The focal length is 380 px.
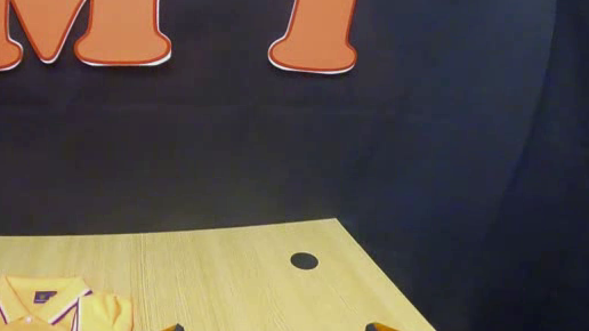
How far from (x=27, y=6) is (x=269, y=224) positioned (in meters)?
0.655

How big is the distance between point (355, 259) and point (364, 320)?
173 mm

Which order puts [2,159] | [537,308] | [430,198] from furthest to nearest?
[430,198], [537,308], [2,159]

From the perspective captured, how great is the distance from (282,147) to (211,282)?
0.298 meters

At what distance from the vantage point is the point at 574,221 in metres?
0.555

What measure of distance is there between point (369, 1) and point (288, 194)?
444mm

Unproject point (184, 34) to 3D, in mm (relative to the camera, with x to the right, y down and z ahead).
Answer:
(-163, -226, 503)

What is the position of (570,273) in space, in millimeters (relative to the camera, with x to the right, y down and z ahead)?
(558, 234, 549)

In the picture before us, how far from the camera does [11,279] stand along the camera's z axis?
44.8 cm

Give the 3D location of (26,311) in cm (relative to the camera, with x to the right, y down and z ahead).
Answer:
(-39.5, 24.4, 39.5)

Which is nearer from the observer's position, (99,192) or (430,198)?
(99,192)

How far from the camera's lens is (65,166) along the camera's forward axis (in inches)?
21.40

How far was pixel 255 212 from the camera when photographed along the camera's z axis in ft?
2.393

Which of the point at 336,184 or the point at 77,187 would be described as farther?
the point at 336,184

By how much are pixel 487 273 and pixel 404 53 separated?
589 millimetres

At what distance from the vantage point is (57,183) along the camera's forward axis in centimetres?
55.3

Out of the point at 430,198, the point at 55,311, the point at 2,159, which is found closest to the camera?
the point at 55,311

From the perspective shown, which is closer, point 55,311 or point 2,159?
point 55,311

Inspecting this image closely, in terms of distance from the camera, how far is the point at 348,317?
1.664 ft

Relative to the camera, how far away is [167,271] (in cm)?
56.9

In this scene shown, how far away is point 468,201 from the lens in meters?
0.789

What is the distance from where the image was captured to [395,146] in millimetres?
752

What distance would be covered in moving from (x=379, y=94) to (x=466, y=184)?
34.6 cm
